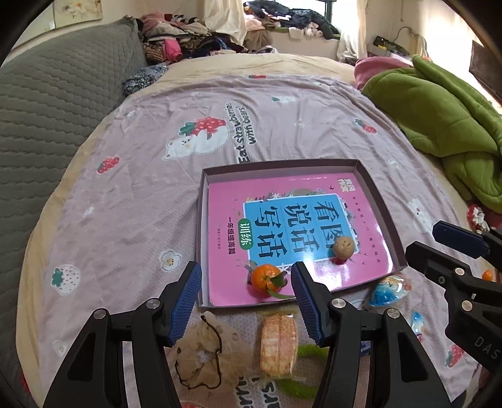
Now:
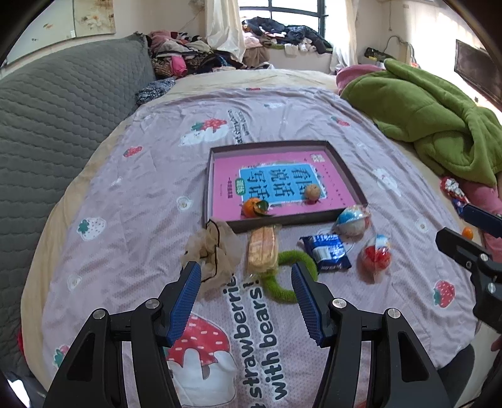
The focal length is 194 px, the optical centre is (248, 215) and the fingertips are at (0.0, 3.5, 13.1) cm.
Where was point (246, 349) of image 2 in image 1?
out of view
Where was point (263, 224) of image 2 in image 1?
[278, 307]
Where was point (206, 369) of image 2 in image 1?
out of view
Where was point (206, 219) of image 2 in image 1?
[200, 301]
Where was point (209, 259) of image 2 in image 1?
[209, 362]
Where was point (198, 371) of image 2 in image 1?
out of view
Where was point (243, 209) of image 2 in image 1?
[250, 277]
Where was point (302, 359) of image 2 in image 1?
out of view
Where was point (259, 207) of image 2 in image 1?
[274, 283]
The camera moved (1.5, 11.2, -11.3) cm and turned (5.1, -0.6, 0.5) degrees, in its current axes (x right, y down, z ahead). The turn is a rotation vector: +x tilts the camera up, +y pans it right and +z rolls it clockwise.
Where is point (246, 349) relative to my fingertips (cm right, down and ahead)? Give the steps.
Same point in image 1: out of view, so can't triangulate
Depth by eye ≈ 19.5 cm
Right of the camera ≈ -0.2 cm
Down from the camera ≈ 16.4 cm
Offset = (right, down, depth) − fingertips = (-0.2, 16.4, 19.5) − (0.0, 3.5, 13.1) = (-0.2, 12.9, 6.4) cm
Between the fingers? no
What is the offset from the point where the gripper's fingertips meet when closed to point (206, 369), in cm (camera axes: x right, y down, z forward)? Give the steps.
Same point in image 1: out of view, so can't triangulate
Depth by eye ≈ 18.5 cm
Right of the camera ≈ -5.3 cm
Down from the camera ≈ 19.7 cm
Offset = (right, down, depth) − fingertips = (-5.3, 19.7, 18.5) − (0.0, 3.5, 13.1) = (-5.3, 16.2, 5.4) cm
Between the fingers? no
